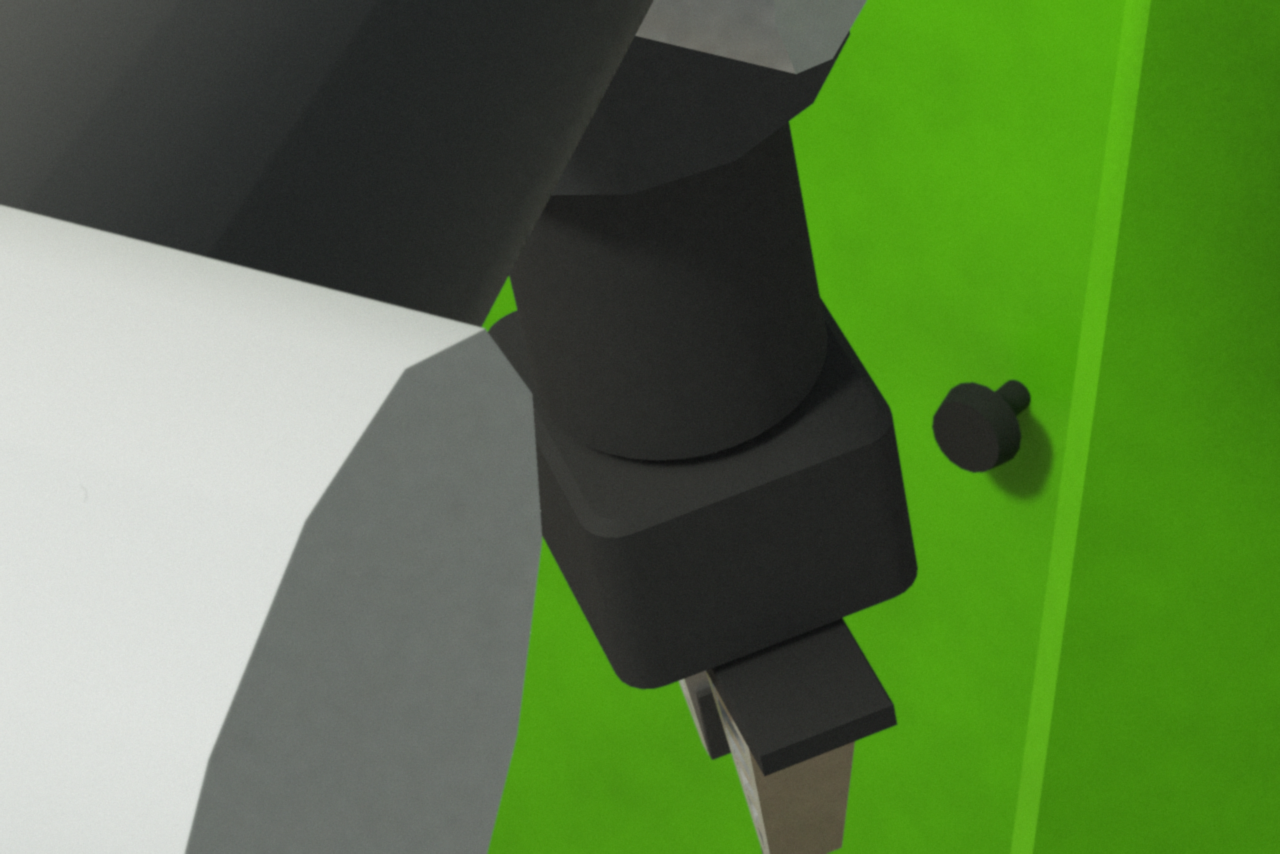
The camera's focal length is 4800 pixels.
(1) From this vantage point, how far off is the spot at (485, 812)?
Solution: Approx. 46.2 cm
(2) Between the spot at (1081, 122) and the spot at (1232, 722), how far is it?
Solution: Approx. 29.7 cm
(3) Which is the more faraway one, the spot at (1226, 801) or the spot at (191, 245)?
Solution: The spot at (1226, 801)
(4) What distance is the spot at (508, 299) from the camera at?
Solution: Approx. 156.7 cm
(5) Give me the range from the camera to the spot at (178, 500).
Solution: Approx. 38.5 cm
